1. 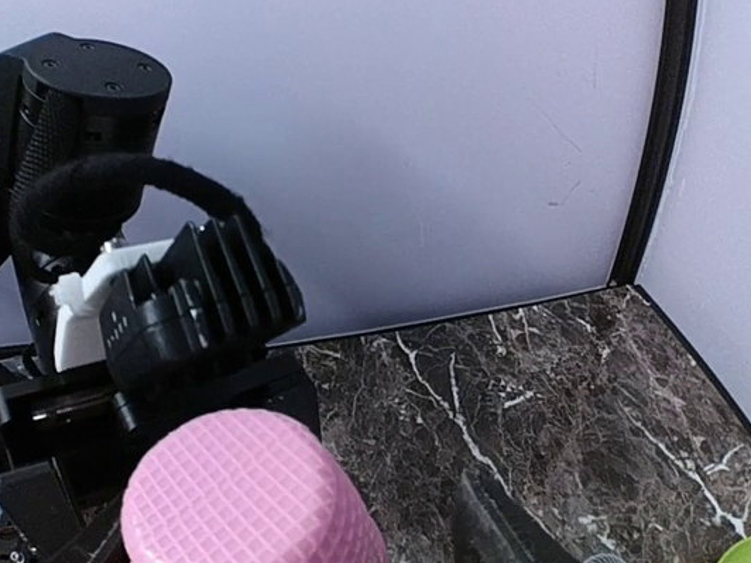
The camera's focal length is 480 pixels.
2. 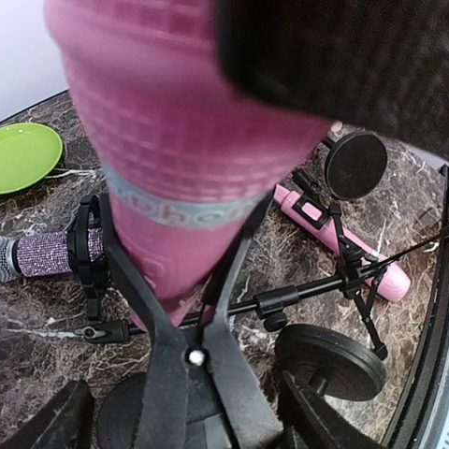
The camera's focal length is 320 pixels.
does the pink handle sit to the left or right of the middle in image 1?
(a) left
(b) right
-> a
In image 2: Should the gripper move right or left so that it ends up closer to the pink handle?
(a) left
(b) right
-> b
